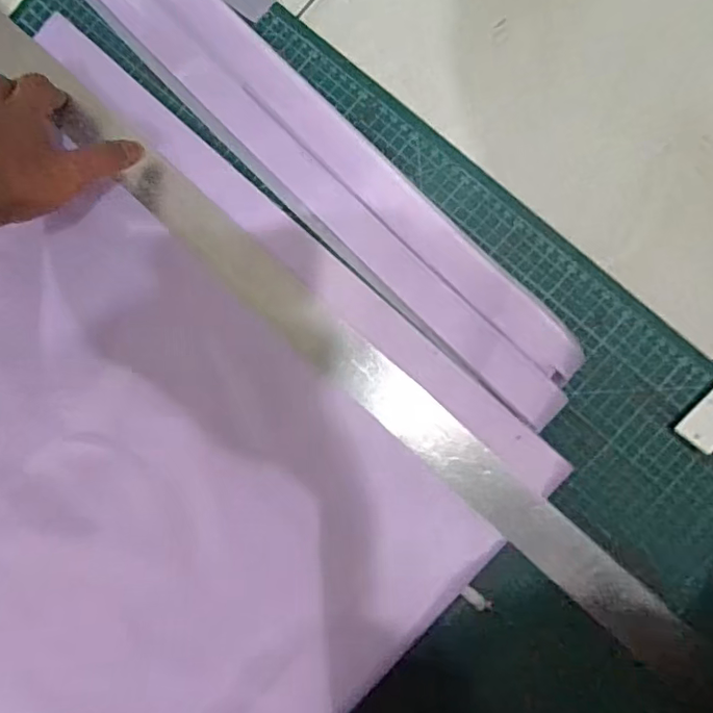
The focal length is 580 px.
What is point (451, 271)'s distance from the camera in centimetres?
42.2

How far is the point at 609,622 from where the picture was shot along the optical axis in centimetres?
44.7

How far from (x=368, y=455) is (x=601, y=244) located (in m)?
0.229

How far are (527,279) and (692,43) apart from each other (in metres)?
0.208

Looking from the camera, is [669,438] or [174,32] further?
[669,438]

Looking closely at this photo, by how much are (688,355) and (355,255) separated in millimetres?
244

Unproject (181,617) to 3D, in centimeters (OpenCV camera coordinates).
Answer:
(-13.1, 18.9, 43.3)

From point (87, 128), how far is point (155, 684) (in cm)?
41.5

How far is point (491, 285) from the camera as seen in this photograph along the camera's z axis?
0.420 metres

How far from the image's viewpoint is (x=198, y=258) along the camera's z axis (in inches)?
16.39

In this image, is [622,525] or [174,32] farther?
[622,525]

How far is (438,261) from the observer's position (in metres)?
0.422

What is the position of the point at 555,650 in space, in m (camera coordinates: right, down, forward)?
(0.136, 0.203, 0.450)

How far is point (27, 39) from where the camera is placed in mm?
403

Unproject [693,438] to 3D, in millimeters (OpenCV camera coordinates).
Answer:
(226, 52, 432)

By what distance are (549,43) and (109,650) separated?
1.804 ft

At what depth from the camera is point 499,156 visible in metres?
0.433

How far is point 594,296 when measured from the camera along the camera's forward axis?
0.438m

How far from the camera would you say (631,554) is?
1.462 feet

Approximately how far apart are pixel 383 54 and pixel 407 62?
0.76 inches
